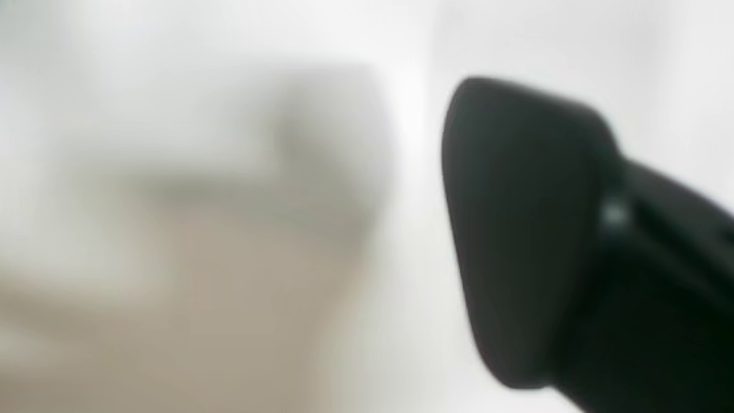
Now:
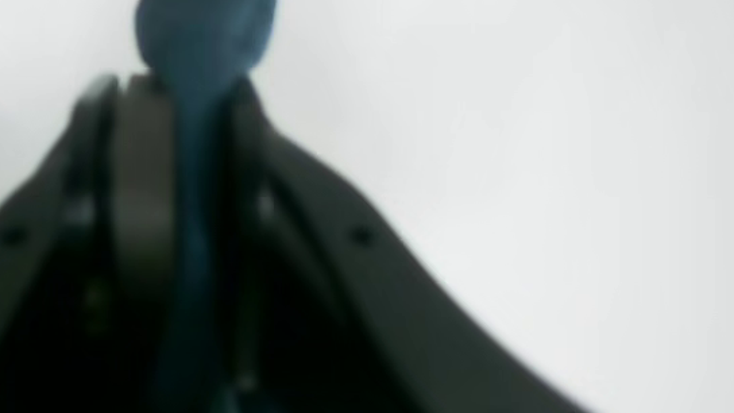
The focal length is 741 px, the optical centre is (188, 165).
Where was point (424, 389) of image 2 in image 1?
on the gripper
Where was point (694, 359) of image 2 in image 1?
out of view
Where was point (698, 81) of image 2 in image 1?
out of view
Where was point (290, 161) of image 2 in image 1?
on the gripper
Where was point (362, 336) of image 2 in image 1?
on the gripper
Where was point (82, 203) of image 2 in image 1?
on the gripper
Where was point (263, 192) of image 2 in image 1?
on the gripper
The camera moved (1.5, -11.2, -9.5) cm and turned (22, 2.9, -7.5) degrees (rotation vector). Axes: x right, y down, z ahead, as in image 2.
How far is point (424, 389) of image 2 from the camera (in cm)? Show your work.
Match in image 1: it moves with the camera, so can't triangulate
Depth by eye ≈ 6.2 cm
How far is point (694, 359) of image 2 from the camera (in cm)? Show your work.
Match in image 1: out of view, so can't triangulate
Depth by eye ≈ 26.2 cm
